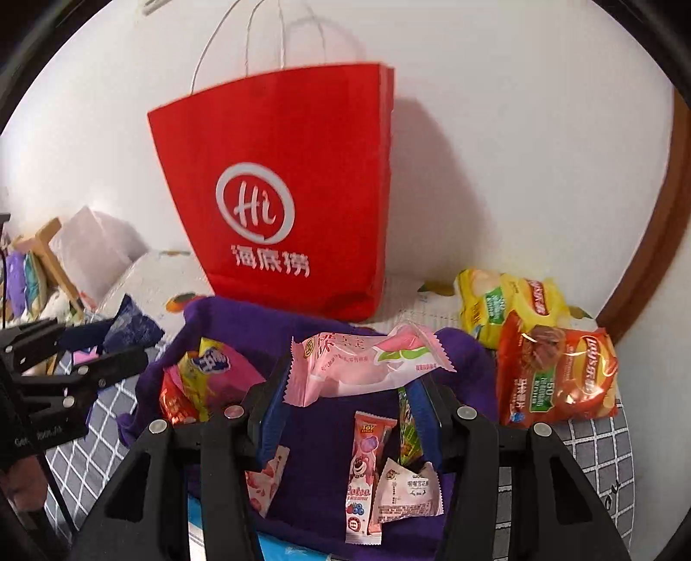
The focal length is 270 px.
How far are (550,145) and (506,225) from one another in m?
0.13

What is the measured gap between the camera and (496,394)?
21.1 cm

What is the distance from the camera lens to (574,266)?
317mm

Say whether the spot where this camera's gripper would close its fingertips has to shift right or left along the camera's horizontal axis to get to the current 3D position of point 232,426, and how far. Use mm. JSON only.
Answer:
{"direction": "left", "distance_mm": 37}

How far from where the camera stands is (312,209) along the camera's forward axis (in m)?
0.21

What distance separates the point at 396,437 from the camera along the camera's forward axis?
0.701ft

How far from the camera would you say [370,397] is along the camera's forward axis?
24.5 centimetres

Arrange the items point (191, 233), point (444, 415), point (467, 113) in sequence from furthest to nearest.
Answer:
1. point (191, 233)
2. point (467, 113)
3. point (444, 415)

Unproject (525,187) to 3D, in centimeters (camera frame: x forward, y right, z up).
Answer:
(26.5, 22.2, 13.4)

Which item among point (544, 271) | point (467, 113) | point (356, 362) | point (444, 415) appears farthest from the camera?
point (544, 271)

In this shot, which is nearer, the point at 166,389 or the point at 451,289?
the point at 166,389

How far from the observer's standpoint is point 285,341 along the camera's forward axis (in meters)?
0.28

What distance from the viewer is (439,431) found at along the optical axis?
70 mm

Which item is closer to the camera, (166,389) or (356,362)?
(356,362)

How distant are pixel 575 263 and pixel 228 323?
515 millimetres

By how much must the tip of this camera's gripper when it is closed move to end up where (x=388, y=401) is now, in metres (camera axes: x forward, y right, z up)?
(0.112, 0.035, -0.068)

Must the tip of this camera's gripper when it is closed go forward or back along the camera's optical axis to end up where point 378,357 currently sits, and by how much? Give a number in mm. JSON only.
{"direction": "back", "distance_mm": 28}

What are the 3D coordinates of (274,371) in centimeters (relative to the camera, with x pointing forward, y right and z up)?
(10.2, -3.1, -3.2)

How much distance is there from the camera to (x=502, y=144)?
0.24 m

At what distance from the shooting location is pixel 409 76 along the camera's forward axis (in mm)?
210

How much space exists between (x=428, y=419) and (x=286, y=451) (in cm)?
16.1

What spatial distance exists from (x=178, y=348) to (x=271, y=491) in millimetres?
187

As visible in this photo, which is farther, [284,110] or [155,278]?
[155,278]

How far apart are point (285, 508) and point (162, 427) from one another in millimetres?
172

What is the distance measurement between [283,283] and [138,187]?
0.39 metres

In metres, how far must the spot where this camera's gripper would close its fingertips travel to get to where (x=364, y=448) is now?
0.11

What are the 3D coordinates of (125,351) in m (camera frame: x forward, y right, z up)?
(0.112, -0.133, -0.035)
